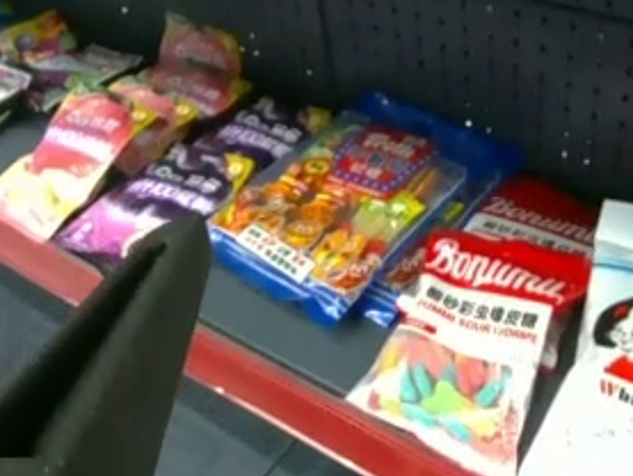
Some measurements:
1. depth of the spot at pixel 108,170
740 mm.
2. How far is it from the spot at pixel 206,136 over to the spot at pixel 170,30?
180 mm.
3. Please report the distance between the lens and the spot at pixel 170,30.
907 mm.
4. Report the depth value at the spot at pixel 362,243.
598 mm.
